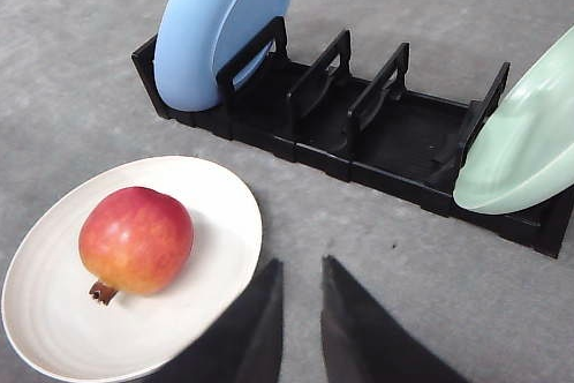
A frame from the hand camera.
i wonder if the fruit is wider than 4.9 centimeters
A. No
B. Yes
B
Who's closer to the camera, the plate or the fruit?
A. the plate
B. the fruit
B
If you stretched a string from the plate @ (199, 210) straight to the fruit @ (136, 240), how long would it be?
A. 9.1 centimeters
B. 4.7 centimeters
A
